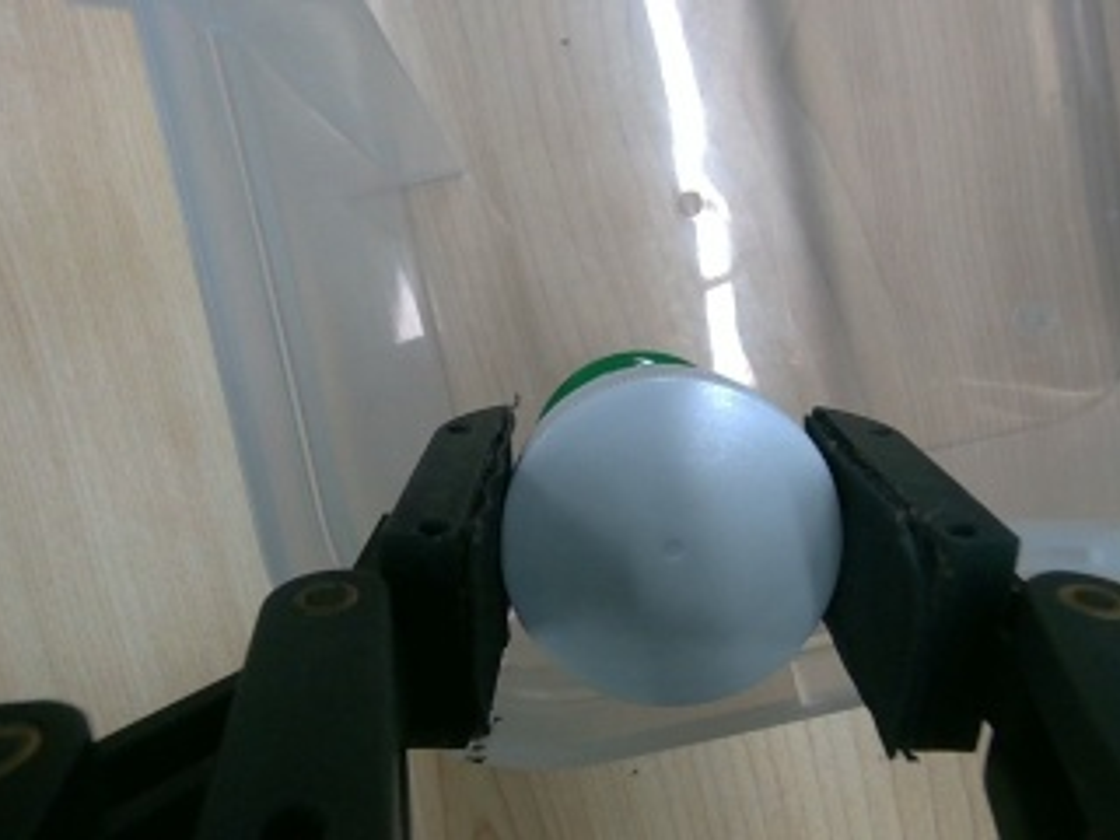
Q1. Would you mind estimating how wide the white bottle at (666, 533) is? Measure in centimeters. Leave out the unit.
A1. 3.9

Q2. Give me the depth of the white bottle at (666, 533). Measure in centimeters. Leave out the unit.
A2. 8.6

